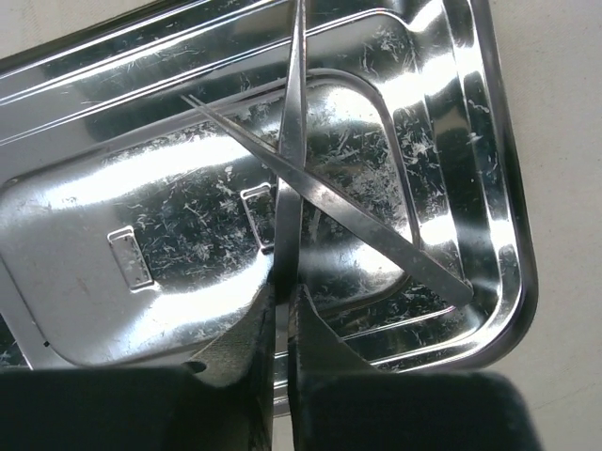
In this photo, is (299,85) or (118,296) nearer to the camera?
(299,85)

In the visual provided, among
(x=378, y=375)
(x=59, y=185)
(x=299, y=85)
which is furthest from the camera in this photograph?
(x=59, y=185)

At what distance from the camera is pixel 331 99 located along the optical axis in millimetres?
134

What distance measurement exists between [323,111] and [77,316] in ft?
0.450

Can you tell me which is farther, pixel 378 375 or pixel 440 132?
pixel 440 132

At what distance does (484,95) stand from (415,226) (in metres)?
0.053

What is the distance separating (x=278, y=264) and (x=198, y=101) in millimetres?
69

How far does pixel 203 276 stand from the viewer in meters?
0.152

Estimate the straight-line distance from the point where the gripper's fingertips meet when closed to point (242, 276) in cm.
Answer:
1.9

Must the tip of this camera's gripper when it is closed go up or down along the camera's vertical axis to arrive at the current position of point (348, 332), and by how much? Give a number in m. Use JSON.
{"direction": "down", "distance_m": 0.020}

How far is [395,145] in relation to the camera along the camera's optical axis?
136 millimetres

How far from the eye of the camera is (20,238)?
0.153 meters

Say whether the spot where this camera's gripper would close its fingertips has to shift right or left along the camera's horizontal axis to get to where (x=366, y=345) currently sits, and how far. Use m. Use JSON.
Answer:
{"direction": "right", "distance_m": 0.033}

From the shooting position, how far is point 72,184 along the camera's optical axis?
146 millimetres

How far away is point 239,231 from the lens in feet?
0.482

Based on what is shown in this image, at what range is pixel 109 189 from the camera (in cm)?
14.6

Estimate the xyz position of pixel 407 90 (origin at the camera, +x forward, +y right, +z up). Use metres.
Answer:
(0.132, 0.036, 0.050)

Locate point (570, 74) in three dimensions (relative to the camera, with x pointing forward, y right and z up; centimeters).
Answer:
(12.8, 9.3, 5.4)

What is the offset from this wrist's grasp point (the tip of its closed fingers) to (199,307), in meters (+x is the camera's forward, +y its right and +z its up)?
(0.008, -0.037, -0.009)

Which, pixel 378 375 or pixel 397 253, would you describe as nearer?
pixel 378 375

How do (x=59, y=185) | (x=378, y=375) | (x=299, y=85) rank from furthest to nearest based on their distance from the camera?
(x=59, y=185)
(x=299, y=85)
(x=378, y=375)

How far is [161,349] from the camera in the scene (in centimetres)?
16.2

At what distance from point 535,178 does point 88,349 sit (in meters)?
0.200

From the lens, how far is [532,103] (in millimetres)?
131

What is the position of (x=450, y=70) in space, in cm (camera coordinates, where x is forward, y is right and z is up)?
(12.8, 5.0, 5.5)

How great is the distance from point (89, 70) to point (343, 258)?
0.119 metres

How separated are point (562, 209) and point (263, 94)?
12.2 cm
